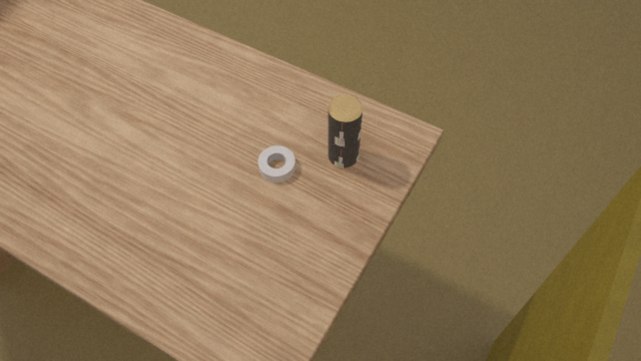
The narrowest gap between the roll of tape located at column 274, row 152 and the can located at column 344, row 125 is 57 millimeters.
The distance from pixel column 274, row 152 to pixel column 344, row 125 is 153 millimeters.
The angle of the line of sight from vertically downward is 32 degrees.
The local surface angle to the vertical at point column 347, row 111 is 90 degrees.
